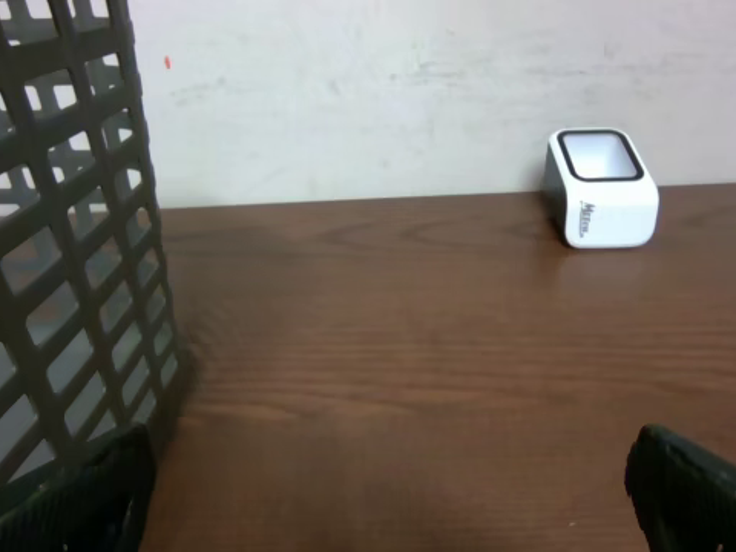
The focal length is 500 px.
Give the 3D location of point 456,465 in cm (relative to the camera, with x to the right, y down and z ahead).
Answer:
(5.2, 11.1, 28.8)

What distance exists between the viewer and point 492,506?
26.4cm

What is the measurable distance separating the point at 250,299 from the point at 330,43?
0.294 m

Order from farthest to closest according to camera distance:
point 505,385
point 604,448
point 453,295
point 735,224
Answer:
point 735,224 > point 453,295 > point 505,385 > point 604,448

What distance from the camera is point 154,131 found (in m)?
0.591

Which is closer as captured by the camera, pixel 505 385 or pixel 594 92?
pixel 505 385

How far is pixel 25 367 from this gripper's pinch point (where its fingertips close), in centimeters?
14.2

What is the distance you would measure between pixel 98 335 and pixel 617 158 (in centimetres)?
48.0

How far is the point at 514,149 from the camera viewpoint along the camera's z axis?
1.940 feet

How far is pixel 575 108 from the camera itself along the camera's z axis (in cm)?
56.6

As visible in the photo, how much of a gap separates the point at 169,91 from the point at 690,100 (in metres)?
0.597

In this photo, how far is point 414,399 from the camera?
0.334m

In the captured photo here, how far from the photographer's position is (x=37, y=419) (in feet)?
0.594

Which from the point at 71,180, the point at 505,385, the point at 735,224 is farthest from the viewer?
the point at 735,224

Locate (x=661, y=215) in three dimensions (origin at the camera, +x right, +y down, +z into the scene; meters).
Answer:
(0.332, -0.068, 0.547)

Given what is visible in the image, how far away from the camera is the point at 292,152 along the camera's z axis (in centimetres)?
60.0

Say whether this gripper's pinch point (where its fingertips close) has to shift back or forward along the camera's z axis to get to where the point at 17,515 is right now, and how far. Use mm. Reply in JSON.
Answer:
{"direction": "back", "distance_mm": 28}

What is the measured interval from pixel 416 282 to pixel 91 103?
30.6cm

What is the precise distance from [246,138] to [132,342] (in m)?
0.394

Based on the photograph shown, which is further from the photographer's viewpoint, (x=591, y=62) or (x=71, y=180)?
(x=591, y=62)

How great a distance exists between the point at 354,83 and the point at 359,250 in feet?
0.643

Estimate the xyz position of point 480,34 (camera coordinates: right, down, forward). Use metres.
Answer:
(0.122, -0.260, 0.530)

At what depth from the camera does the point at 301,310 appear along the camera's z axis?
1.403 ft

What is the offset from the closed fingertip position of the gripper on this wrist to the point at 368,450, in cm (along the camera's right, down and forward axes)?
(-0.2, 7.1, 20.5)

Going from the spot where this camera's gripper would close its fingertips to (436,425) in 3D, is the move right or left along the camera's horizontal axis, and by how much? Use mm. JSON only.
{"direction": "right", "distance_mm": 41}

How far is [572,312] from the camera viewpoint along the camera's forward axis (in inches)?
15.97
